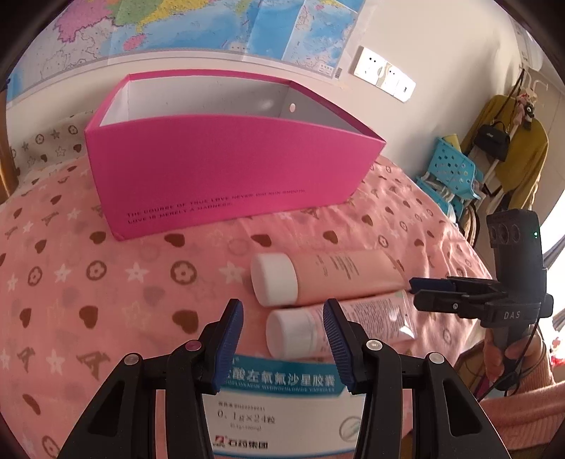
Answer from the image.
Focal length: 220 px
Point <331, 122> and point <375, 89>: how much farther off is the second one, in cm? about 13.8 cm
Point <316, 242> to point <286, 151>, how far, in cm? about 9.8 cm
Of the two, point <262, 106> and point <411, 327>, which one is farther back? point <262, 106>
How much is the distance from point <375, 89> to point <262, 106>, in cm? about 32.5 cm
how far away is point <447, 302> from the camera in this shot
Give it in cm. about 14.2 cm
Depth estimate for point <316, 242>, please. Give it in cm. about 22.4 cm
